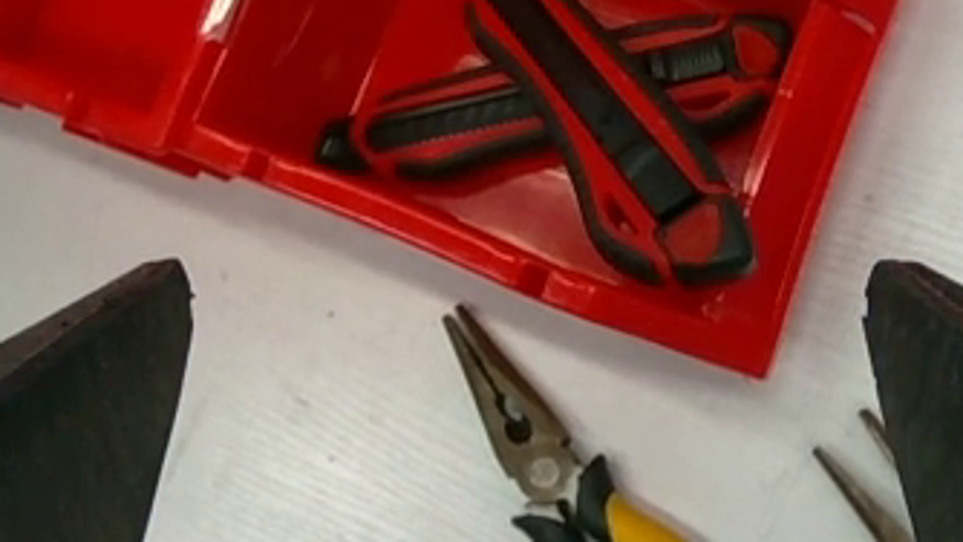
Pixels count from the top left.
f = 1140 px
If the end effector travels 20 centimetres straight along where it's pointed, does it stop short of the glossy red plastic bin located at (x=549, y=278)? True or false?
False.
